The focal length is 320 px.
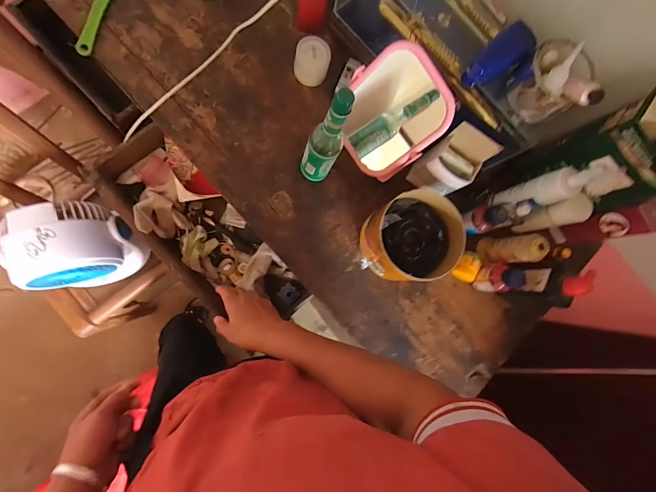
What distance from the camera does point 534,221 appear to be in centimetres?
57.0

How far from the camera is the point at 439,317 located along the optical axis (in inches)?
23.18

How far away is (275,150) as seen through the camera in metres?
0.573

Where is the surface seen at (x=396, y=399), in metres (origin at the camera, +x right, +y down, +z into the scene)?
(0.073, 0.164, 0.347)

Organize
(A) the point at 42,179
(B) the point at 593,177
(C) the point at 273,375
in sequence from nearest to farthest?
(C) the point at 273,375 → (B) the point at 593,177 → (A) the point at 42,179

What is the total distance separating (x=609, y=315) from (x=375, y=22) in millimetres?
990

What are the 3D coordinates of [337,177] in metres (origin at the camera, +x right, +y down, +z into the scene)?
(0.016, -0.122, 0.576)

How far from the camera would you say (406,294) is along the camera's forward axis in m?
0.583

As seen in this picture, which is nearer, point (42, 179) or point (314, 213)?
point (314, 213)

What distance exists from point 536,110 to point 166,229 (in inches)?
25.14

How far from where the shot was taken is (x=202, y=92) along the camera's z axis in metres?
0.558

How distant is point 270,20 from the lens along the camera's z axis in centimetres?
57.6

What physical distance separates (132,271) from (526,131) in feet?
2.877

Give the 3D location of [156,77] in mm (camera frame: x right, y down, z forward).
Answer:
(-289, -284, 548)

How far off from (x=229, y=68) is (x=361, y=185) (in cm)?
31.0

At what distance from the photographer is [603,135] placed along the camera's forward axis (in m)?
0.444

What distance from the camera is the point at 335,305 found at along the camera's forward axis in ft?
1.832

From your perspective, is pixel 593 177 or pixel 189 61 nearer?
pixel 593 177

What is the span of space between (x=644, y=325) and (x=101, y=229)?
128.7 centimetres

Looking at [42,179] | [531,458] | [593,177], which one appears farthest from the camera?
[42,179]

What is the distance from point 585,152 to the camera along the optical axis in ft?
1.542

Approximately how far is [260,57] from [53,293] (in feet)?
2.586
